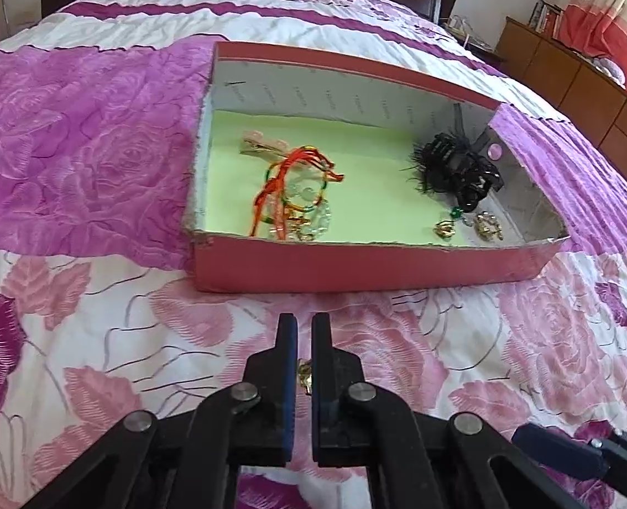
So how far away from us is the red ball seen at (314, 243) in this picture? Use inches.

red ball not found

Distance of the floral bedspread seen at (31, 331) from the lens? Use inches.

4.8 inches

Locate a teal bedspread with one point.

not in view

